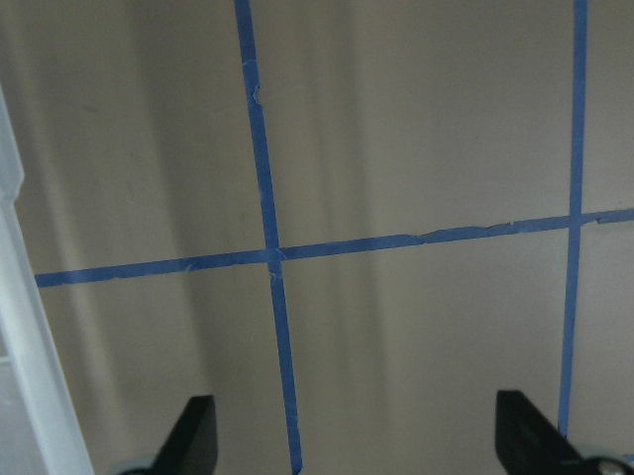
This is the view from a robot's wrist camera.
How far does the camera sit from point x=358, y=19, in centimeters? Return JSON. Answer: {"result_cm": 30.9}
depth from camera for point x=390, y=265
(in centimeters) Return JSON. Answer: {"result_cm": 35.7}
Can you tell how far point x=21, y=70 is from the camera, in centimeters? Return JSON. Answer: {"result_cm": 29.4}
Camera-to-point x=13, y=22 range, in centimeters? Return JSON. Answer: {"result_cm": 28.6}
Quick check: how far is point x=392, y=264 from point x=449, y=212, in centimeters? Return JSON. Answer: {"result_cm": 5.9}
